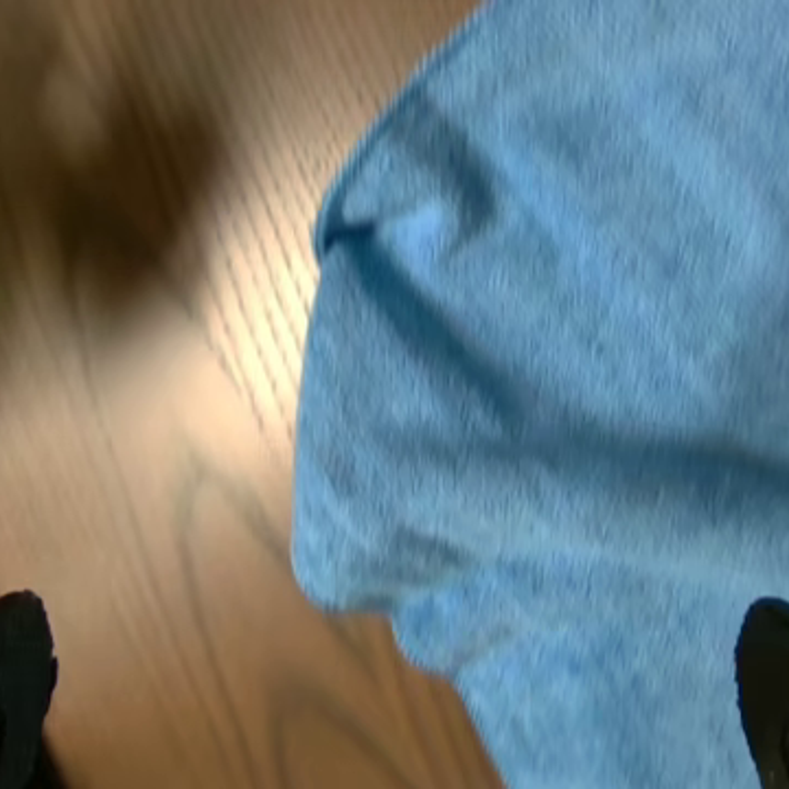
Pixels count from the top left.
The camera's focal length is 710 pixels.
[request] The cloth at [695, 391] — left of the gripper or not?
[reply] No
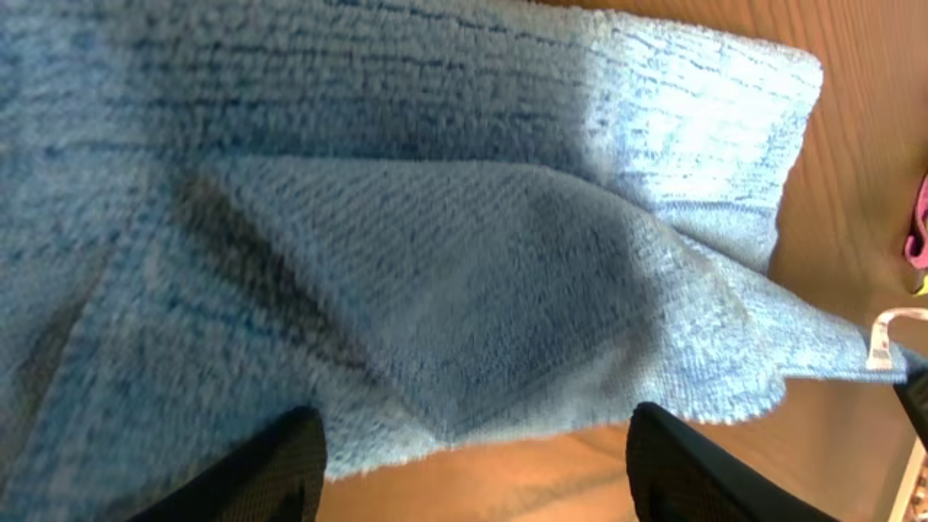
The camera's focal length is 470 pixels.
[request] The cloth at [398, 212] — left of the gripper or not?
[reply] Yes
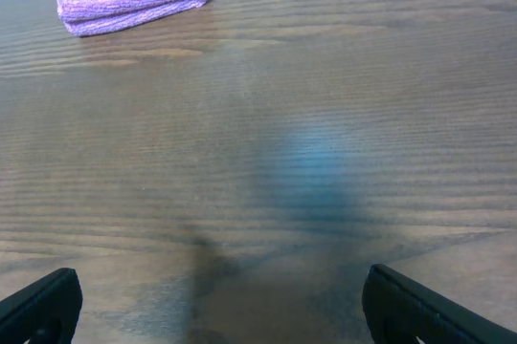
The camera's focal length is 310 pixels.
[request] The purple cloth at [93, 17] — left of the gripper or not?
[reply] Yes
